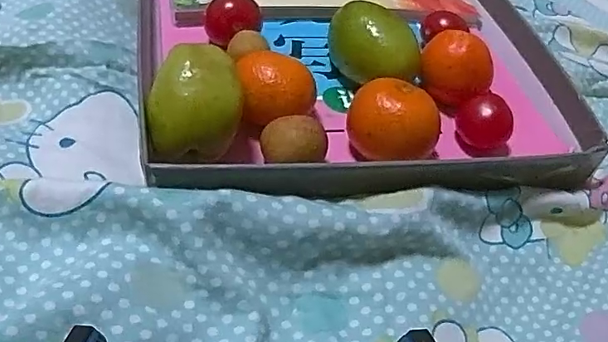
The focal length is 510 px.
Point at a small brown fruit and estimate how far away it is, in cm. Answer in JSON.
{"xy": [296, 139], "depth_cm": 20.5}
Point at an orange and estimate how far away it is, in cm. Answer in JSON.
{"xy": [392, 119], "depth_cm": 20.6}
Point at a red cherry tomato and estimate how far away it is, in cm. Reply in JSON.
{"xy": [231, 15], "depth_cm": 24.9}
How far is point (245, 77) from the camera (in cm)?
21.5
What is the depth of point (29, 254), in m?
0.174
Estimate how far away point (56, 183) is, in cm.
17.8
